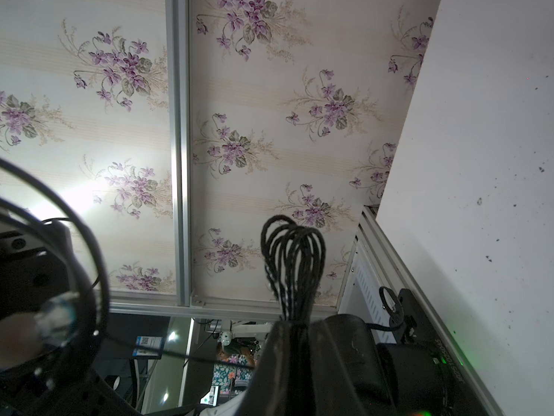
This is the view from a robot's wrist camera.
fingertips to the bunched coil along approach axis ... 1.6cm
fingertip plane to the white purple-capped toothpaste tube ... not in the image
